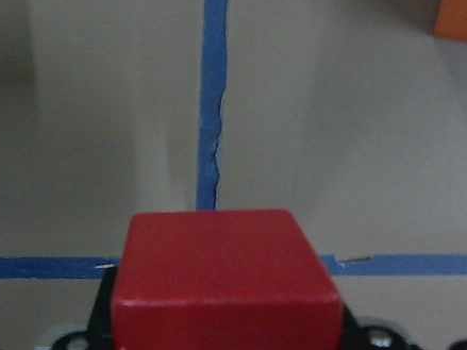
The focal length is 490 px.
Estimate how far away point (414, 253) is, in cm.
20.7
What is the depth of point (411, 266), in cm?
20.8
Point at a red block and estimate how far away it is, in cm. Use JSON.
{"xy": [220, 289], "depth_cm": 11.0}
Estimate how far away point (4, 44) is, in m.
0.181
